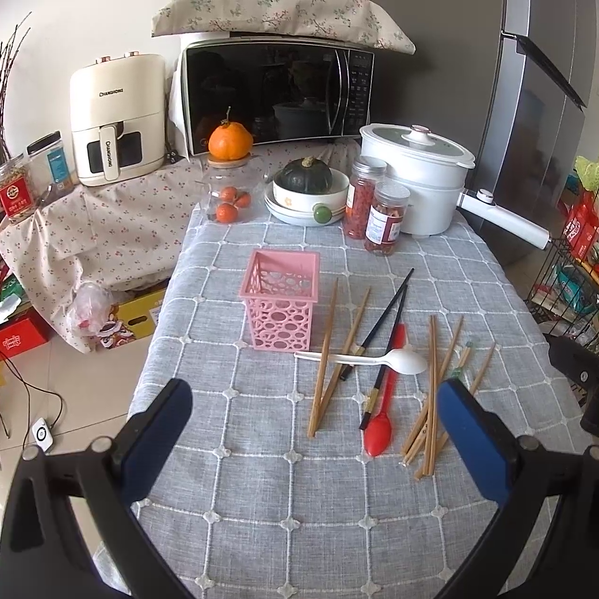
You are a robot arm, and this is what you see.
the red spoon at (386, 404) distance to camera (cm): 30.1
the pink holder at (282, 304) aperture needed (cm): 7.3
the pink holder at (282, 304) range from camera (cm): 29.1
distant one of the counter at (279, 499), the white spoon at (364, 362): white spoon
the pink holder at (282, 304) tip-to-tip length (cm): 11.9
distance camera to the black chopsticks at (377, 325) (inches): 15.0
